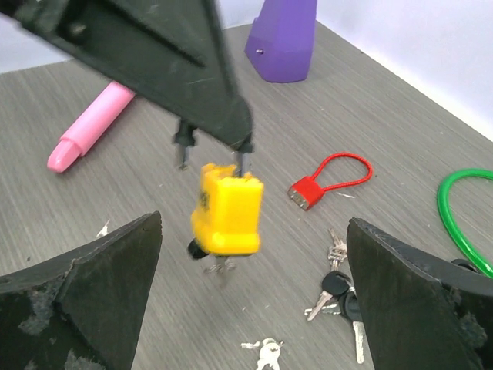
[request] From the camera's viewpoint, should the thin key located at (335, 284) be moved left or right to close the sideways gap to the yellow padlock?
[reply] left
[request] Would the claim 'the yellow padlock sits to the left of the thin key located at (335, 284) from the camera's view' be a mistake?
[reply] no
[request] With y pointing up, when moving the mouse from the thin key located at (335, 284) to the yellow padlock, is the vertical offset negative or positive?
[reply] positive
[request] After a quarter turn clockwise of the image, which of the thin key located at (335, 284) or the yellow padlock lies closer to the right edge?
[reply] the yellow padlock
